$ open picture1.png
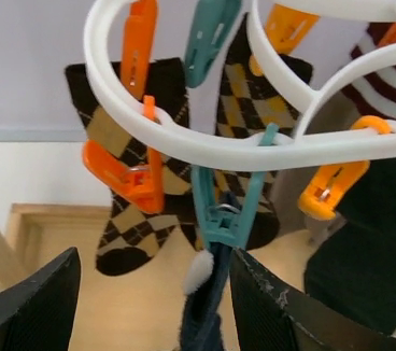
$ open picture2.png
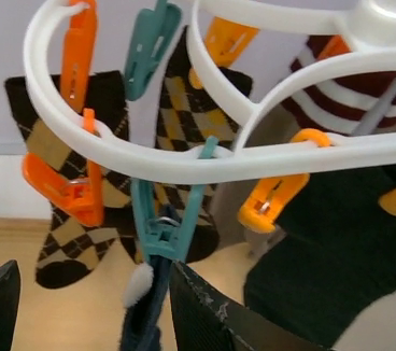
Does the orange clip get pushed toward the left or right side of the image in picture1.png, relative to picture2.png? right
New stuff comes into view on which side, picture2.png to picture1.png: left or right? left
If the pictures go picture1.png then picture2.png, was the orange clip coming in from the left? no
